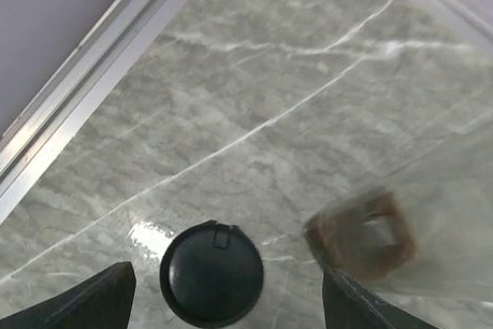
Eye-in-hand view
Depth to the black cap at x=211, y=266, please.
16.1 centimeters.
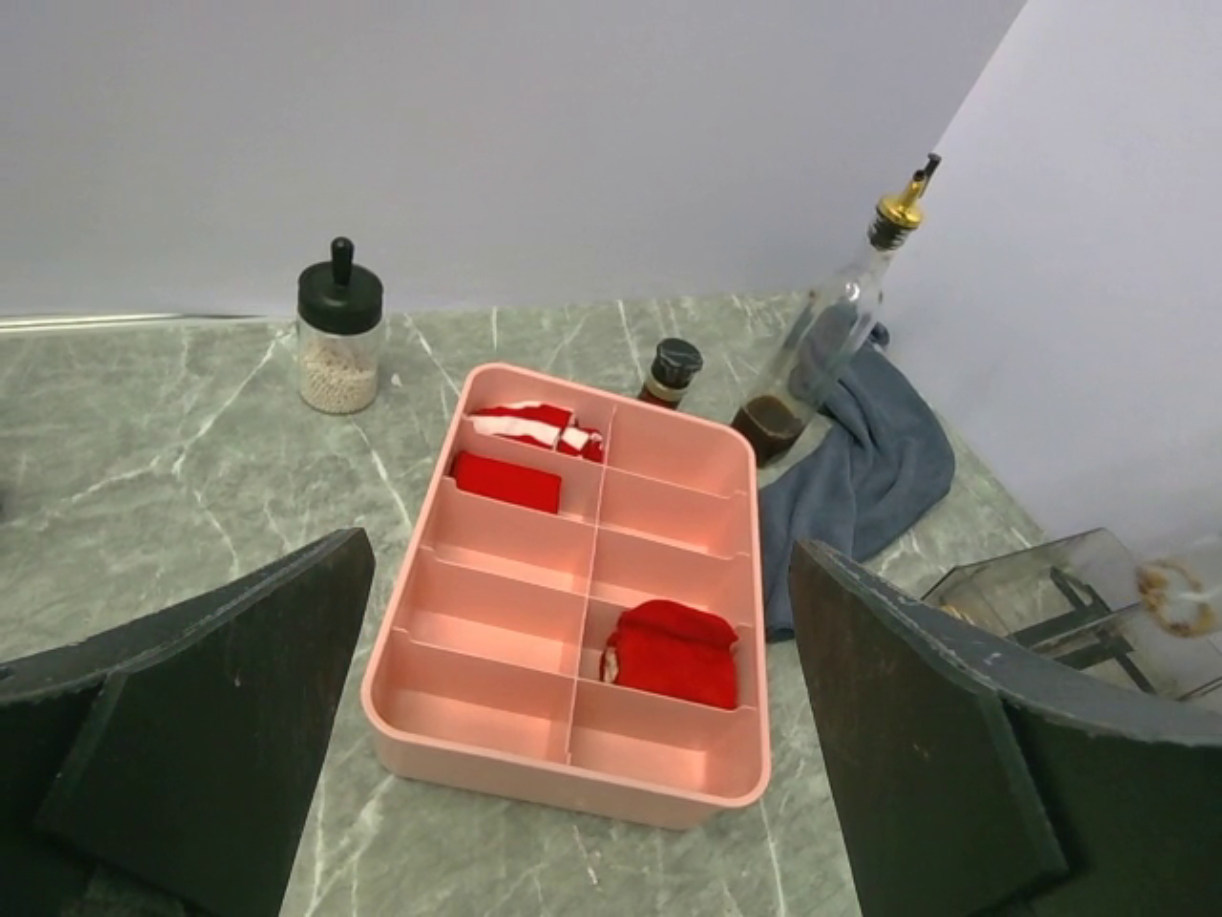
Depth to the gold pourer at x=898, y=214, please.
55.1 centimeters.
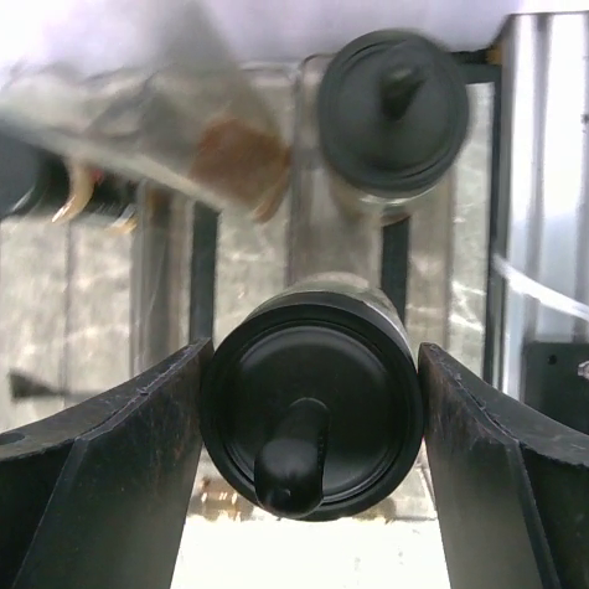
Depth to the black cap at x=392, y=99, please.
16.4 centimeters.
